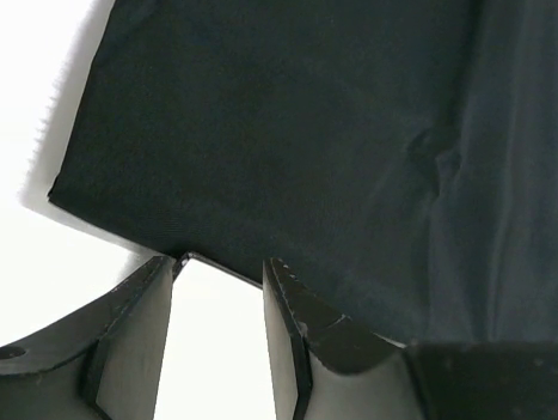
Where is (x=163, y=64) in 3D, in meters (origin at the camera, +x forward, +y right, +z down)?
(0.194, -0.049, -0.061)

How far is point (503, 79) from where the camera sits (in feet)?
1.112

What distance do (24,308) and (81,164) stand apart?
0.192 feet

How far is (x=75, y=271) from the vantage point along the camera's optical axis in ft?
0.593

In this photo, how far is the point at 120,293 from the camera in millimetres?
105

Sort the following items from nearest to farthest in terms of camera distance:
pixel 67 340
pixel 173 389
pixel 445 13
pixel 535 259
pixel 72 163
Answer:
pixel 67 340 → pixel 72 163 → pixel 173 389 → pixel 445 13 → pixel 535 259

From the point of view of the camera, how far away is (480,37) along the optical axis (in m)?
0.326

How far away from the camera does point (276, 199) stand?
0.234 metres

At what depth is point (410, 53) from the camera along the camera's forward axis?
295 millimetres

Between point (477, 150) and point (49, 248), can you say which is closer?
point (49, 248)

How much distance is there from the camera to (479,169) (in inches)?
13.31

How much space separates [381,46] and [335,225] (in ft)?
0.362

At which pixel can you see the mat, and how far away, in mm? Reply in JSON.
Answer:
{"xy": [335, 101], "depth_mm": 257}

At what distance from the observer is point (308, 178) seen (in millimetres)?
247

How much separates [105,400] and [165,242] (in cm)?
12.8

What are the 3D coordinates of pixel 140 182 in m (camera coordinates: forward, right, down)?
(0.189, -0.057, -0.011)

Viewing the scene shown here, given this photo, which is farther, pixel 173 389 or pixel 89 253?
pixel 173 389

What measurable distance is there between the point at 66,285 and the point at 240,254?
0.079 metres
